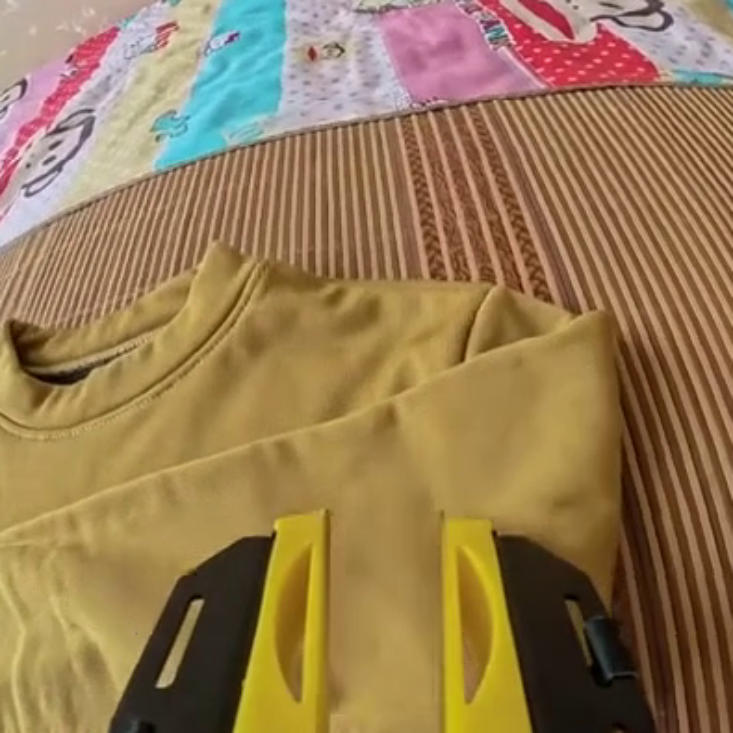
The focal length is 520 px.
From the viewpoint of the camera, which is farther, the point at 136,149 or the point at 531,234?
the point at 136,149

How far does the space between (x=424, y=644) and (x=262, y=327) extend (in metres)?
0.200

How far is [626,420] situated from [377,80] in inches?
18.24

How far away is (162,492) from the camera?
252 millimetres

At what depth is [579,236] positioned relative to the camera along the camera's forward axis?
0.319m

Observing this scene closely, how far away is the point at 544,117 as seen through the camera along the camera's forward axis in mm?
415

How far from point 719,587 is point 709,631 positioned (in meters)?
0.021

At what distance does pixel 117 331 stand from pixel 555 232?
0.297 m

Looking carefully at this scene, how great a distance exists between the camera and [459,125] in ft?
1.401

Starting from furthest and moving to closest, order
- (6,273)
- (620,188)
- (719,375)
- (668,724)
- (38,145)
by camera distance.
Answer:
1. (38,145)
2. (6,273)
3. (620,188)
4. (719,375)
5. (668,724)

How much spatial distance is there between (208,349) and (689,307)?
0.279m

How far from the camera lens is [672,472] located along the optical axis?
21.4cm

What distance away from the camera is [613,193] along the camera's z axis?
33.9 cm

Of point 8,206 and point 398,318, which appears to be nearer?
point 398,318

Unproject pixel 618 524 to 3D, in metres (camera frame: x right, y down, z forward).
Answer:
(0.105, 0.059, 0.191)

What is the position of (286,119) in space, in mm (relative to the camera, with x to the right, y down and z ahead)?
(-77, -252, 510)

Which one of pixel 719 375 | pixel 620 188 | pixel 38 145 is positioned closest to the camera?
pixel 719 375

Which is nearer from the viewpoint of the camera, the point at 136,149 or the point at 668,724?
the point at 668,724

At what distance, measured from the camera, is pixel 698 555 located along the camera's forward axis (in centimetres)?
18.8

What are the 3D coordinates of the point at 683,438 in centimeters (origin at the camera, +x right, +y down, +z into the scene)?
(15.3, 2.6, 22.3)

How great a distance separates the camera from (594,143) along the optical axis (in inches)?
14.96

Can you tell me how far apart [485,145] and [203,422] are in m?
0.299

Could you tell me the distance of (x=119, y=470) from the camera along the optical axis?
274 millimetres
